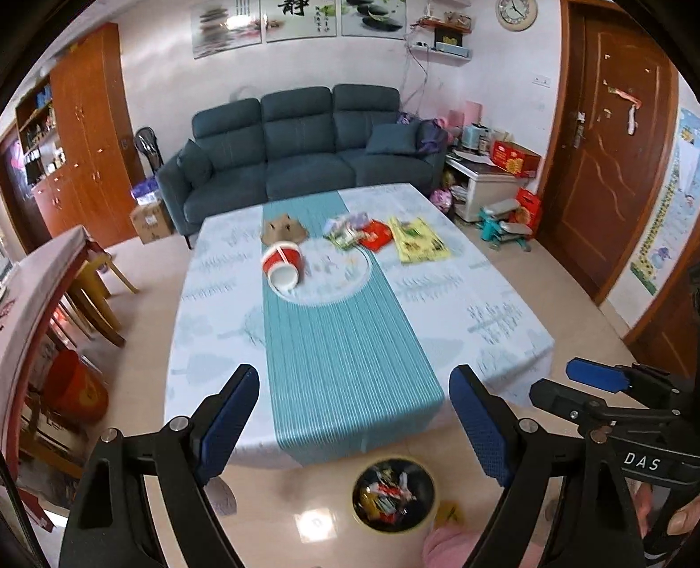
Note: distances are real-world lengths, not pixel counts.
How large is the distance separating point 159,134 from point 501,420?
286.3 centimetres

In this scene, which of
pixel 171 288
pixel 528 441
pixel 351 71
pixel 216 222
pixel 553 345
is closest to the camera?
pixel 528 441

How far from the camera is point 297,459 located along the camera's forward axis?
0.357m

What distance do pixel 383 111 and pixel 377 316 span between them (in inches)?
87.06

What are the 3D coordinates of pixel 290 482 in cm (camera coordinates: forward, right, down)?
(73.3, -20.3, 66.8)

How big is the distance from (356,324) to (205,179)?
186.4 cm

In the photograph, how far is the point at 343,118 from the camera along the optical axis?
6.384 ft

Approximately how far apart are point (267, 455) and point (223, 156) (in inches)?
85.02

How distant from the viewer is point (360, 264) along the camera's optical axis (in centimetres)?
53.3

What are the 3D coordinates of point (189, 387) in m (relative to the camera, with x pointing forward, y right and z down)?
(0.338, -0.243, 0.153)

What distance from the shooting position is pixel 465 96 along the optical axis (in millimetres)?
2080

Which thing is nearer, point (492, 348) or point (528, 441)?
point (528, 441)

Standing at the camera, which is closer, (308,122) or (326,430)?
(326,430)

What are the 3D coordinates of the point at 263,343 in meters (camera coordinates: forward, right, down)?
(0.400, -0.134, 0.091)

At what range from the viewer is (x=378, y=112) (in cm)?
199.5

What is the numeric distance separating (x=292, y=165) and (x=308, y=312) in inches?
66.72

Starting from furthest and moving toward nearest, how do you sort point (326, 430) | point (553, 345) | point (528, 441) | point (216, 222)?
point (216, 222), point (553, 345), point (326, 430), point (528, 441)

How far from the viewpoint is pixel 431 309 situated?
44.3cm

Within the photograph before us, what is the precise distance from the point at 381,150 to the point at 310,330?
5.821 ft

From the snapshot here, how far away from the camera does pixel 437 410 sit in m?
0.353

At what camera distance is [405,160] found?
177.3 cm

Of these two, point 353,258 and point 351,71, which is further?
point 351,71

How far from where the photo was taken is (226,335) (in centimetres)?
41.3
